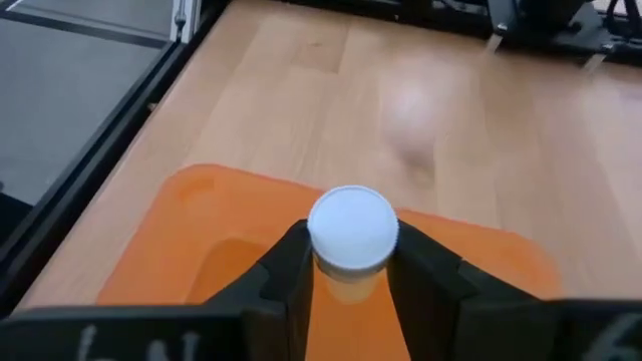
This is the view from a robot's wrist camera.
depth from camera for the bottle at pixel x=351, y=233
(Unit: inches) -> It's about 3.7 inches away.
Report the depth value at the spot at x=299, y=276. (Unit: inches) -> It's 2.7 inches away.
Tell which is farther away: the orange bin at pixel x=192, y=221 or the spot at x=590, y=38. -> The spot at x=590, y=38 is deeper.
The spot at x=98, y=73 vs the spot at x=573, y=123: how much deeper into the scene is the first? (Unit: inches) -> About 41.8 inches.
How far into the scene is the spot at x=531, y=345, counting from the camera? (Unit: inches) -> Close to 1.7 inches.
Tell me which of the spot at x=32, y=120 and the spot at x=22, y=238 sits nearer to the lens. -> The spot at x=22, y=238 is closer to the camera.
How far is it from the bottle at pixel x=351, y=233 over to the orange bin at pixel x=192, y=221? (Unit: inches) -> Just about 4.8 inches.
